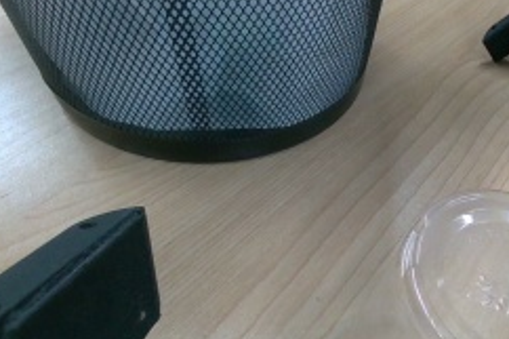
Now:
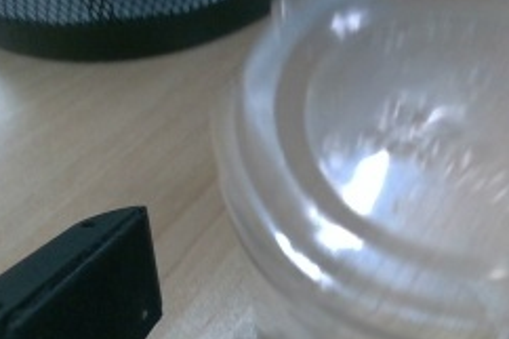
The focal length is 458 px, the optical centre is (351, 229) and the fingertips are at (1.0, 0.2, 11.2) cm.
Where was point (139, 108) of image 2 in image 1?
[218, 202]
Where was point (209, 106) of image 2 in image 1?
[271, 205]
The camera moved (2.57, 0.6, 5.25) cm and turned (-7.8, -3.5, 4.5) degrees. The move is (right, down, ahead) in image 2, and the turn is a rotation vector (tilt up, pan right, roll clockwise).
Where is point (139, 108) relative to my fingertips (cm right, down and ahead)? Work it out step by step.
In image 1: (218, 202)
Lens distortion: small
With the camera's turn undone = (218, 202) rotated by (7.8, 3.5, -4.5) degrees = (242, 149)
Parallax in x = 242 - 139 = 103 px
Pixels from centre = 242 - 351 = -109 px
Depth = (focal length * move right - pixels from centre * move ahead) / parallax = (458 * 2.57 - (-109) * 5.25) / 103 = (1177.06 - (-572.25)) / 103 = 1749.31 / 103 = 17.0 cm
Right of the camera = (x - centre x) * depth / focal length = (139 - 351) * 17.0 / 458 = -7.9 cm
Down from the camera = (y - centre y) * depth / focal length = (108 - 229) * 17.0 / 458 = -4.5 cm
From the fingertips = (right, down, depth) - fingertips = (-7.9, -4.5, 17.0) - (1.0, 0.2, 11.2) = (-8.9, -4.7, 5.8) cm
If I closed now, would that point be between the fingertips? no
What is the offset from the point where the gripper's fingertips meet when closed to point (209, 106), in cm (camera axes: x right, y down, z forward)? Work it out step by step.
In image 1: (271, 205)
Lens distortion: small
With the camera's turn undone = (271, 205) rotated by (7.8, 3.5, -4.5) degrees = (294, 148)
Parallax in x = 294 - 209 = 85 px
Pixels from centre = 294 - 351 = -57 px
Depth = (focal length * move right - pixels from centre * move ahead) / parallax = (458 * 2.57 - (-57) * 5.25) / 85 = (1177.06 - (-299.25)) / 85 = 1476.31 / 85 = 17.4 cm
Right of the camera = (x - centre x) * depth / focal length = (209 - 351) * 17.4 / 458 = -5.4 cm
Down from the camera = (y - centre y) * depth / focal length = (106 - 229) * 17.4 / 458 = -4.7 cm
From the fingertips = (right, down, depth) - fingertips = (-5.4, -4.7, 17.4) - (1.0, 0.2, 11.2) = (-6.4, -4.9, 6.2) cm
If I closed now, would that point be between the fingertips? no
